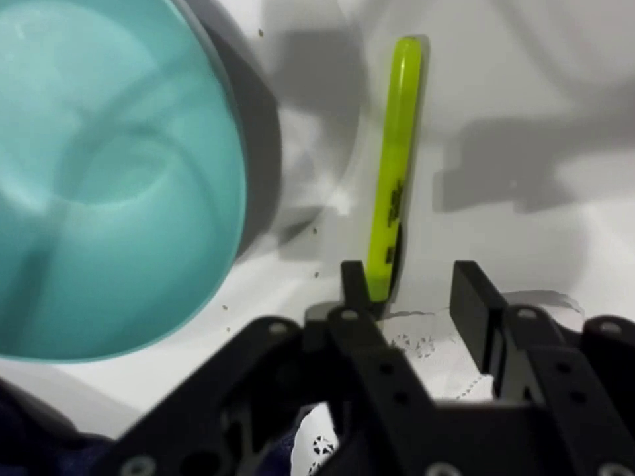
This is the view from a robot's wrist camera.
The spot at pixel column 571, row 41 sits 20.3 cm from the camera.
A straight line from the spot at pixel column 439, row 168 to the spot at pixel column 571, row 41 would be 7.4 cm long.
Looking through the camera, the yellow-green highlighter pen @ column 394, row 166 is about 21.9 cm away.
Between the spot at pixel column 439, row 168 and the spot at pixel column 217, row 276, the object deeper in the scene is the spot at pixel column 439, row 168.
